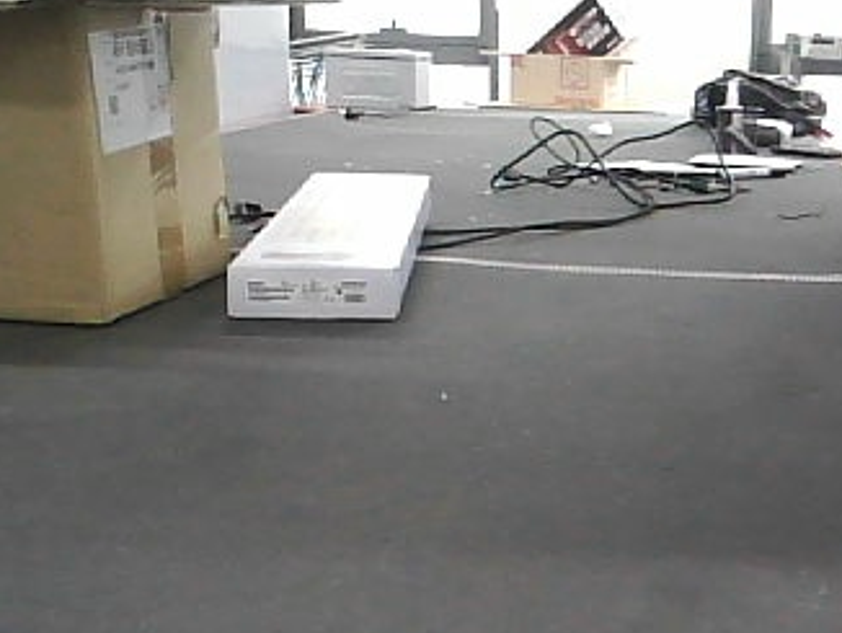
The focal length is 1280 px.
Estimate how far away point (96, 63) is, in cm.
96.4
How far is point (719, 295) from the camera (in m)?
1.198
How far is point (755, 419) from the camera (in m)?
0.845
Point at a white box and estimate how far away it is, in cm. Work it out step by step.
Pixel: (334, 257)
Edges: (249, 246), (417, 246)
Span in the image = 417 - 249 = 168 px
Actual span ≈ 14.4 cm
Depth = focal length × actual span / span in the image = 1280 × 14.4 / 168 = 109.7 cm
